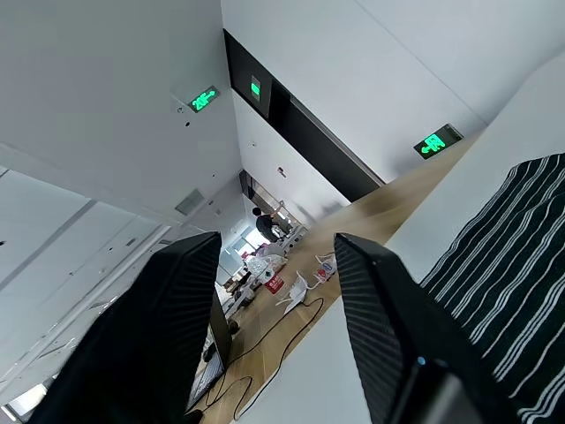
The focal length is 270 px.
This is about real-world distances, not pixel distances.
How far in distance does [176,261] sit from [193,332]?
22 millimetres

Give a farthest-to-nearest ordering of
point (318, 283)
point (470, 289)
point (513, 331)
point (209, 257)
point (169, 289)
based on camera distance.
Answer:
1. point (318, 283)
2. point (470, 289)
3. point (513, 331)
4. point (209, 257)
5. point (169, 289)

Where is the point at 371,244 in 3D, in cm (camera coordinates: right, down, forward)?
(2.7, 0.5, 8.1)

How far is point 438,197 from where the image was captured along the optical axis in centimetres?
53.7

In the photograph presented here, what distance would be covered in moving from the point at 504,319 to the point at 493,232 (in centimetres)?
14.5

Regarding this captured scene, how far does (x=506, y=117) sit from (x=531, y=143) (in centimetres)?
21.6

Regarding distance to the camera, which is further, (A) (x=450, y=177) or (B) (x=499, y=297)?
(A) (x=450, y=177)

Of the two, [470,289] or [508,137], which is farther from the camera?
[508,137]

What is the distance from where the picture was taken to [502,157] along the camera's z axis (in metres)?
0.46

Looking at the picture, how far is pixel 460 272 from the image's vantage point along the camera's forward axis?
0.32 m

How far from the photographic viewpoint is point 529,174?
1.186ft

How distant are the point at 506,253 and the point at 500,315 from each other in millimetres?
89

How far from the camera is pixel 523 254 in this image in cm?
26.5

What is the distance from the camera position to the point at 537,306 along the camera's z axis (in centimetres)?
20.9

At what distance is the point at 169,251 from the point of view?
0.245 feet

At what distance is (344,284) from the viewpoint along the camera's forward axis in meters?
0.09

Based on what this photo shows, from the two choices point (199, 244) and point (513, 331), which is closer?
point (199, 244)

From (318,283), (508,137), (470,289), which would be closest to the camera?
(470,289)

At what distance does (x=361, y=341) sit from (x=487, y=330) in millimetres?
226

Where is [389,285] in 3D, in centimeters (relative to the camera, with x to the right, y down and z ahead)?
(2.5, 1.4, 6.3)

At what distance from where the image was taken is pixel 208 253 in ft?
0.29

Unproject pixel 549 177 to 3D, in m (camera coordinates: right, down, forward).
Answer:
(0.325, -0.060, 0.324)

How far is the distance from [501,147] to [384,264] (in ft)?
1.92
